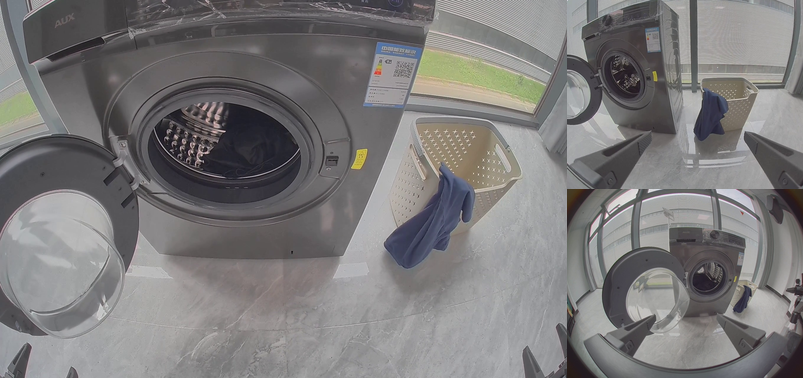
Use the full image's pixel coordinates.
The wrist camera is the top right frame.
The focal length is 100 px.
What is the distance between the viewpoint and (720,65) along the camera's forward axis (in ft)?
3.948

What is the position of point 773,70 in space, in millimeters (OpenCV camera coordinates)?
(1322, -332, 1119)

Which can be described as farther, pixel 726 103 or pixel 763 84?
pixel 763 84

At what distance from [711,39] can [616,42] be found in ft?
3.251

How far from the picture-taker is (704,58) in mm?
1175

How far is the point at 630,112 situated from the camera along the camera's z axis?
682 mm

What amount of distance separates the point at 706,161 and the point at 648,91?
1.793 feet

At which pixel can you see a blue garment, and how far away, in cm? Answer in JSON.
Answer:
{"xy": [709, 114], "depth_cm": 54.5}

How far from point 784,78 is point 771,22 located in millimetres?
918

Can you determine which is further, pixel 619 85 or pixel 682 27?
pixel 682 27

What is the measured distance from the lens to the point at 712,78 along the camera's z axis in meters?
0.751

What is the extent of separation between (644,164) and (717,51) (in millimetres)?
1301

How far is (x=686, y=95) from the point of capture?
1230mm

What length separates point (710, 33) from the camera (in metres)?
1.003

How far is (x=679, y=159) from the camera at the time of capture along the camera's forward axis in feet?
1.921

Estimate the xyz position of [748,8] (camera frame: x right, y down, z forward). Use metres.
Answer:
(0.739, -0.993, 0.761)

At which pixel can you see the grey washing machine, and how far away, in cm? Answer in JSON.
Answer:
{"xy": [633, 61], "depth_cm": 47.3}

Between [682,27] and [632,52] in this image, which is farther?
[682,27]

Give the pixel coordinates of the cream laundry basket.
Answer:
(737, 98)

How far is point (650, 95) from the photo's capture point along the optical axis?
1.871 ft
